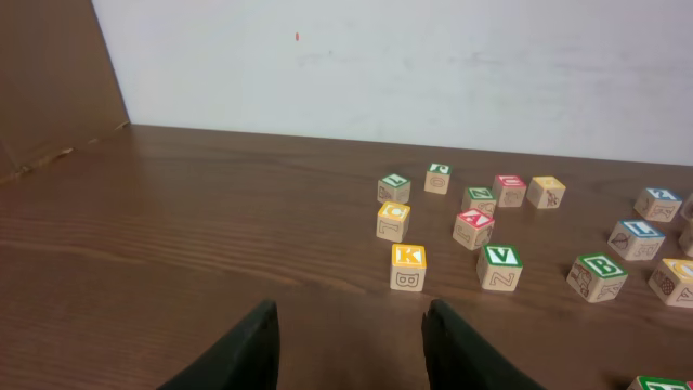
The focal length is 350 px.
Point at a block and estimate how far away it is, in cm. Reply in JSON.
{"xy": [636, 239], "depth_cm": 34.7}
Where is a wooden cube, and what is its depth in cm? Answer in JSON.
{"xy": [598, 275], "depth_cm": 30.0}
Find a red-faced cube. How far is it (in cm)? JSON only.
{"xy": [472, 231], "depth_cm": 36.1}
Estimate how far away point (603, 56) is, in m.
0.500
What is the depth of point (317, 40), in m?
0.549
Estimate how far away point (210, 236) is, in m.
0.388
